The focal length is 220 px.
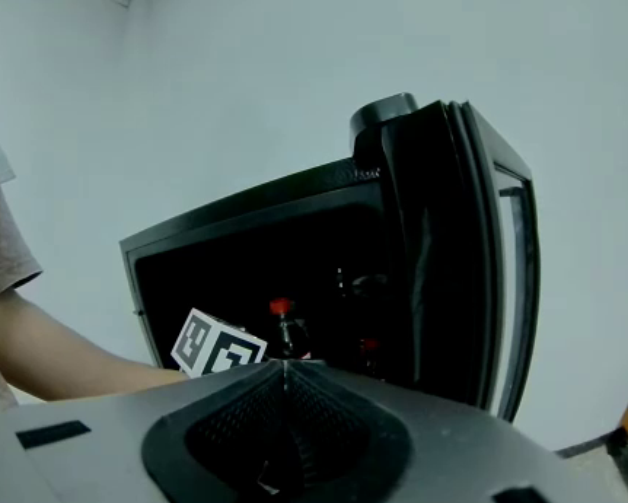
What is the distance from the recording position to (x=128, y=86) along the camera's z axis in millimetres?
688

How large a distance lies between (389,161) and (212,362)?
239mm

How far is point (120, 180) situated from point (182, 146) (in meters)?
0.381

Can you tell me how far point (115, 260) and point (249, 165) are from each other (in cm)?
69.2

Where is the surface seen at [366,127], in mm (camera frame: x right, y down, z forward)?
(31, -70, 115)

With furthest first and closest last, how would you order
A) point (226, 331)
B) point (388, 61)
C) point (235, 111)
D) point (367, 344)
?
point (235, 111), point (388, 61), point (367, 344), point (226, 331)

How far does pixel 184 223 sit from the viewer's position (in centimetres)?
21.8

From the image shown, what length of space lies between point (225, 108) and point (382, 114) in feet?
2.310

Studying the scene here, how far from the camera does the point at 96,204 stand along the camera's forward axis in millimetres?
630

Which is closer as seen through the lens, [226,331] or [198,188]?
[226,331]

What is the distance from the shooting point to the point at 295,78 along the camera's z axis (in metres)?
0.533

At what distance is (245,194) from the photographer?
191mm

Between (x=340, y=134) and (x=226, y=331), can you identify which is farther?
(x=340, y=134)

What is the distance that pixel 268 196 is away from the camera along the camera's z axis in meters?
0.185

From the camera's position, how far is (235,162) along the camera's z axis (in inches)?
24.34

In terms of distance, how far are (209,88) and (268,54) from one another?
0.240 meters

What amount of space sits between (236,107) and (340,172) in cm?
63.5

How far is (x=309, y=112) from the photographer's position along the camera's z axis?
54.1 centimetres

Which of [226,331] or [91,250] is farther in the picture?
[91,250]

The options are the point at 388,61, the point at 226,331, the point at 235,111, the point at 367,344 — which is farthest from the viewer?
the point at 235,111

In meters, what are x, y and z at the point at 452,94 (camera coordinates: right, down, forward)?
(0.355, -0.385, 0.439)

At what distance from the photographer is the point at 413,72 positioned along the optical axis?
45.4 cm

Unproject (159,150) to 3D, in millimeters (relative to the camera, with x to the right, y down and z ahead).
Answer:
(-594, -396, 687)
